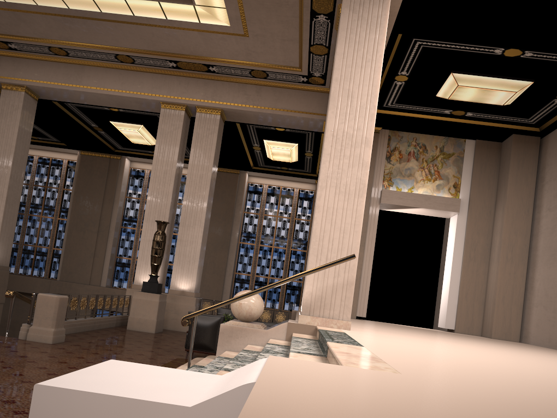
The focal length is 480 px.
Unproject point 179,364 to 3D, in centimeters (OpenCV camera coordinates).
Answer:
(-160, 250, 754)

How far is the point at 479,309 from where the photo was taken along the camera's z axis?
504 inches

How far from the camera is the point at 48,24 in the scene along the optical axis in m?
12.8

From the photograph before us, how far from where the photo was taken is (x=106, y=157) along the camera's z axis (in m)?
21.1

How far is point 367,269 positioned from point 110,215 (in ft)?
40.2

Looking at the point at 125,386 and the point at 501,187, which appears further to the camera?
the point at 501,187

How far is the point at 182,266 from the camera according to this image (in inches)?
526

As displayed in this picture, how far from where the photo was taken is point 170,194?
45.1 ft

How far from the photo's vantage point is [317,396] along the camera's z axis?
170 centimetres

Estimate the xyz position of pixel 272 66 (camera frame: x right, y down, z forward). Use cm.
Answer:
(-17, -373, 1320)

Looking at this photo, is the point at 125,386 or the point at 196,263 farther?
the point at 196,263

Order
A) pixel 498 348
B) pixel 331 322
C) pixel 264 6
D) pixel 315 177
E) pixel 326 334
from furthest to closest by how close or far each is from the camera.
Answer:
1. pixel 315 177
2. pixel 264 6
3. pixel 498 348
4. pixel 331 322
5. pixel 326 334

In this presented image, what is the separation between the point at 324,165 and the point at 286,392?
557 cm

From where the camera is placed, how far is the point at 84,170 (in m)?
21.0

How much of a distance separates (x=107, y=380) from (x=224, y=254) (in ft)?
59.1

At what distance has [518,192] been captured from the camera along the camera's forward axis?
12.7 metres

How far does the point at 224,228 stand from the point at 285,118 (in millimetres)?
7473

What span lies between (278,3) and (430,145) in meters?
5.88

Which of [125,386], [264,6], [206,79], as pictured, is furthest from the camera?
[206,79]

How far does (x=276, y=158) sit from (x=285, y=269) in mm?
5056

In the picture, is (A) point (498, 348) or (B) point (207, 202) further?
(B) point (207, 202)

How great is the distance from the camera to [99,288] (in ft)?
64.8

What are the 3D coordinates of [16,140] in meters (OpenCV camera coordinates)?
(-7.59, -1.97, 14.27)
